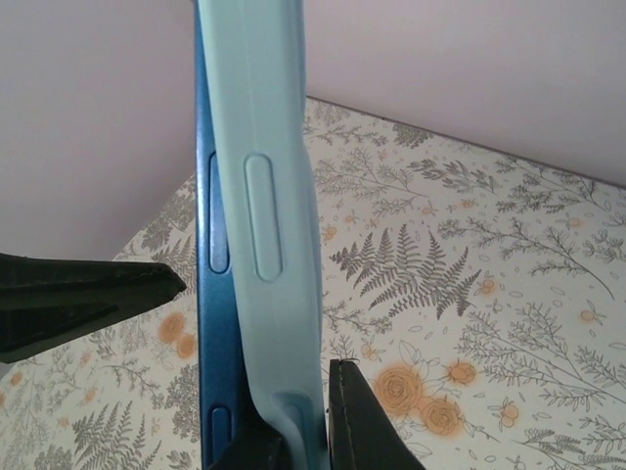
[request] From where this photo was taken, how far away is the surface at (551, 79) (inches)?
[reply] 13.7 inches.
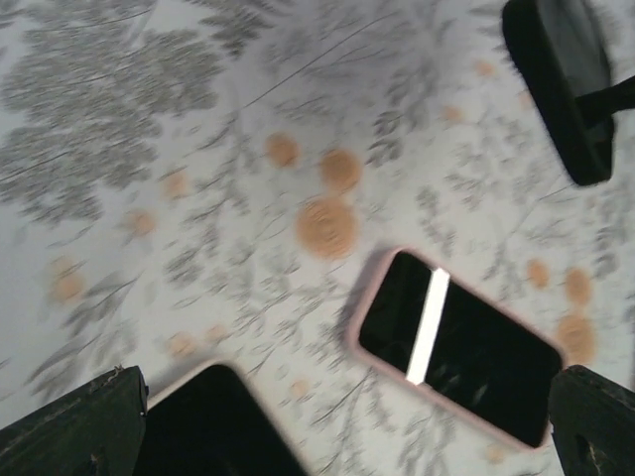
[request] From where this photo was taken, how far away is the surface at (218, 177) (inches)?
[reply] 9.9 inches.
